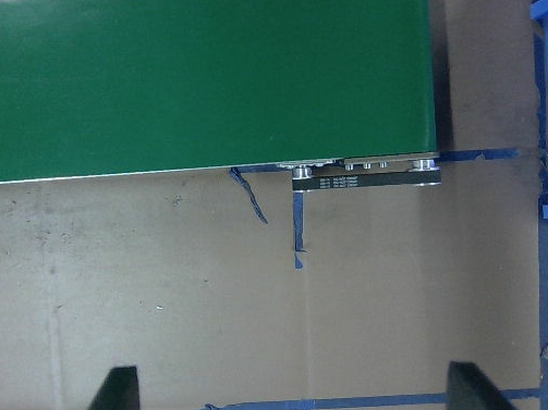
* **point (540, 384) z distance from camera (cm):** 51.9
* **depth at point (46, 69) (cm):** 41.2
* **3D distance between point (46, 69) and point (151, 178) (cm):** 13.7
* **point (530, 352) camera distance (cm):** 51.6
